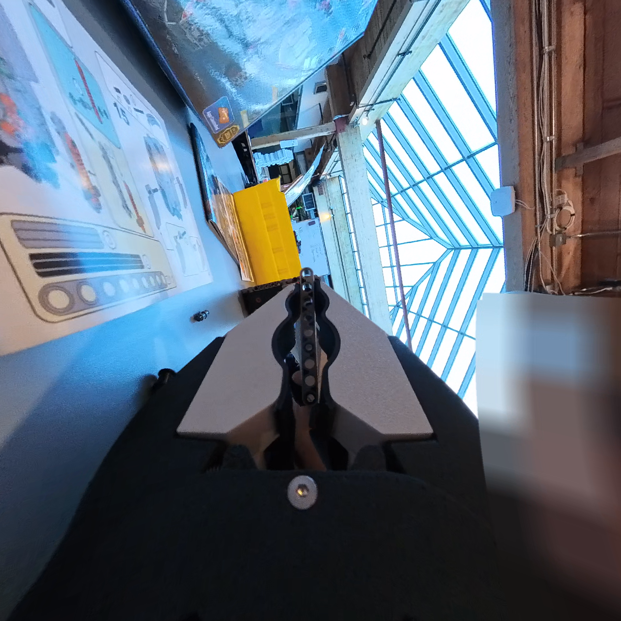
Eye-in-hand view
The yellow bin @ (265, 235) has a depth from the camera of 21.6 in.
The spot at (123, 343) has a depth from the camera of 3.8 in.
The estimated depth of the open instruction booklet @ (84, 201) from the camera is 3.1 in.
